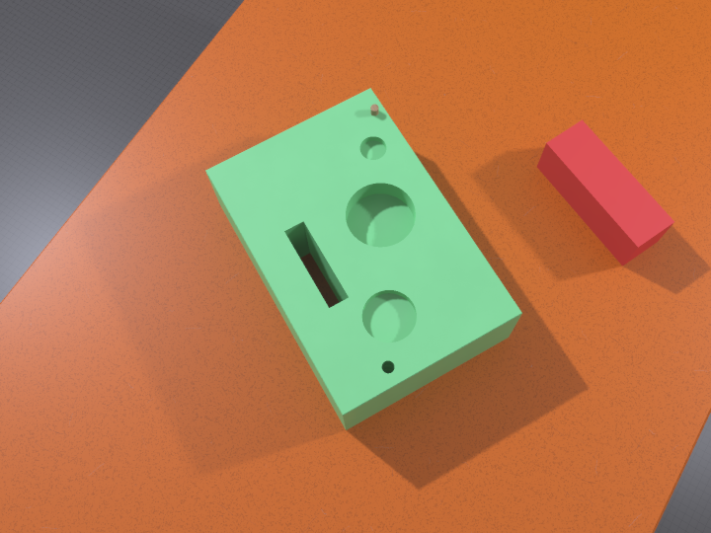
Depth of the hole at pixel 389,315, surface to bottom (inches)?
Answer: ~0.3 in
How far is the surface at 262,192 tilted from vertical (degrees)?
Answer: ~90 deg
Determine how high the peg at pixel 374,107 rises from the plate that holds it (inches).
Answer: ~0.3 in
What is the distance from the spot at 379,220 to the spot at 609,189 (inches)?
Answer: ~7.2 in
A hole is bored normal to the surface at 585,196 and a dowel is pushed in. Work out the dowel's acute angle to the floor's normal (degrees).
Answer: ~90 deg
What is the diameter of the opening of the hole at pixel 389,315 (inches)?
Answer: ~1.5 in
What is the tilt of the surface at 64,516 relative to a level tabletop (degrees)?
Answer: ~0 deg
